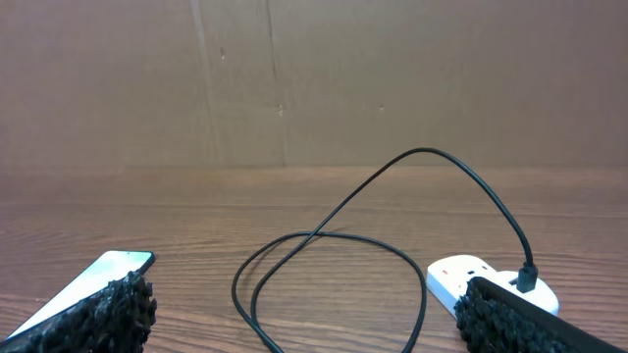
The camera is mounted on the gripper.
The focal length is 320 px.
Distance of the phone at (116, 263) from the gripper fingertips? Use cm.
40.0 centimeters

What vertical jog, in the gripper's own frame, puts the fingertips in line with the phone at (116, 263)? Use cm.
down by 19.6 centimeters

